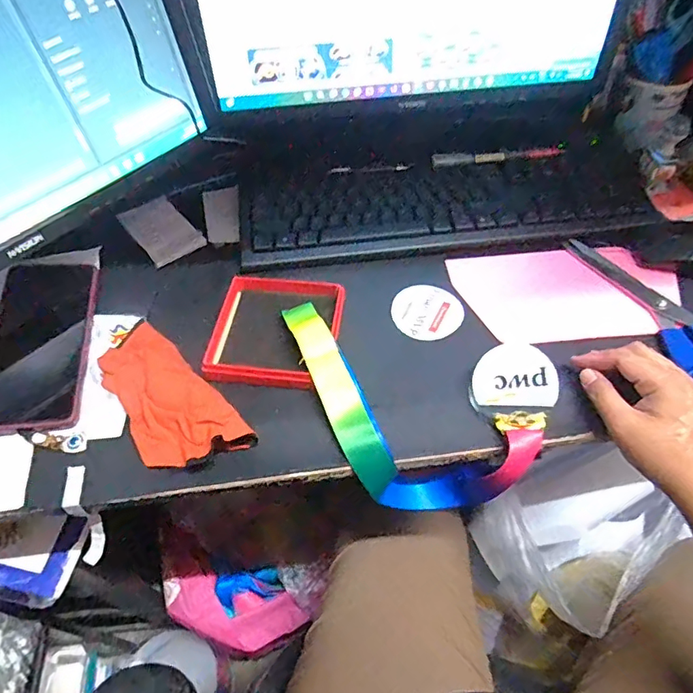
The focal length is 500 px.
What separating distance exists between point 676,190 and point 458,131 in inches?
10.16

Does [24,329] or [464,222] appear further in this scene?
[464,222]

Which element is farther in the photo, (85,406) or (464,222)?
(464,222)

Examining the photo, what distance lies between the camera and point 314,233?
537 mm

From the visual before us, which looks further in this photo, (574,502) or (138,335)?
(574,502)

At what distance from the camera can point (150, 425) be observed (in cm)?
40.6

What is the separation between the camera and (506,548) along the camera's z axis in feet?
1.92

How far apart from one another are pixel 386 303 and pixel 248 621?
53.0cm

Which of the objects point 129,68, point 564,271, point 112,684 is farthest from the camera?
point 564,271

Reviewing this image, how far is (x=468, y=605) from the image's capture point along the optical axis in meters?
0.52

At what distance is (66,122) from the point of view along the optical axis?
41.5 cm

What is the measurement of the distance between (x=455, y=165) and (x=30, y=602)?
62.7 cm

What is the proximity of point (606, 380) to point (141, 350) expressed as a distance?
1.295ft

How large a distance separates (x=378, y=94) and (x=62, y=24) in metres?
0.30

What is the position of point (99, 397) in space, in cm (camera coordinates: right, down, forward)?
(-21.7, 4.5, 43.9)

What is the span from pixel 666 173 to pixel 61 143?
2.055 feet

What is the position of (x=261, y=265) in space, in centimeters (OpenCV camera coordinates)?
(-8.8, -8.4, 51.6)

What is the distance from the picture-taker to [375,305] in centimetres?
49.2

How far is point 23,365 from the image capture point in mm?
454

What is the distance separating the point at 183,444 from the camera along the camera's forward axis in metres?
0.40

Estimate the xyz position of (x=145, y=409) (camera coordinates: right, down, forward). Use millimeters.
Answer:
(-164, 51, 408)

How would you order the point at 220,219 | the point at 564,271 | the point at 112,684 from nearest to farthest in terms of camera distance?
the point at 112,684
the point at 564,271
the point at 220,219

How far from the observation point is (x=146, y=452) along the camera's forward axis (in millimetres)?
401
